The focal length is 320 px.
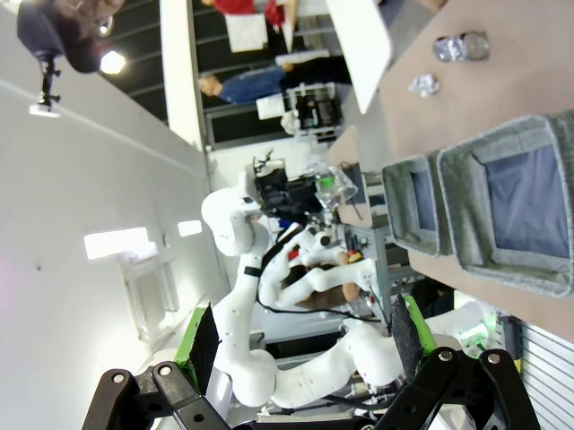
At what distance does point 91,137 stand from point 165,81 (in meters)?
3.849

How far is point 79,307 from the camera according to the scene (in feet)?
6.037

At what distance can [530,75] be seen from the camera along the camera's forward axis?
1.110ft

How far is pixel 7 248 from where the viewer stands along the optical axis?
1283mm

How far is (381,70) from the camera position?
4.012 feet

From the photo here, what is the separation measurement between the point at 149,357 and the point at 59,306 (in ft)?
3.858

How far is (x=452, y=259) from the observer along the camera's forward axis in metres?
0.710

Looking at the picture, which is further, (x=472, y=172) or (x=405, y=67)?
(x=405, y=67)

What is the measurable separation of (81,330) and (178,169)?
3027 millimetres

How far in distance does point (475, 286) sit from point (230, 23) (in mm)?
6778

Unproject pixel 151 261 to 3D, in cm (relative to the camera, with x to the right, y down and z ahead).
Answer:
(-134.7, 38.0, 311.3)

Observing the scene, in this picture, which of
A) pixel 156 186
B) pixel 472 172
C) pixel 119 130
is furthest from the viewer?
pixel 156 186

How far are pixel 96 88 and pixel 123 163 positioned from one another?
0.775 metres

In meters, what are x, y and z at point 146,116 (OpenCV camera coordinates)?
(-1.628, -1.253, 3.502)

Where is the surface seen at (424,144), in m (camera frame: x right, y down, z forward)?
(0.344, -0.194, 0.747)

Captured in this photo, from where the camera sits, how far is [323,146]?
6.221 meters

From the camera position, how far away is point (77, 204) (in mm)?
2042

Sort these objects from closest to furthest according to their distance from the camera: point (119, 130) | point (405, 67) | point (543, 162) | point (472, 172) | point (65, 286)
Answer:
1. point (543, 162)
2. point (472, 172)
3. point (405, 67)
4. point (65, 286)
5. point (119, 130)

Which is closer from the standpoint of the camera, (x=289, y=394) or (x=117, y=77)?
(x=289, y=394)

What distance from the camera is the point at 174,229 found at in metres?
3.916

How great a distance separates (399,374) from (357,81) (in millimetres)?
1378

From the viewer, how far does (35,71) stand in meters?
1.540

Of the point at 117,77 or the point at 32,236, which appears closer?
the point at 32,236
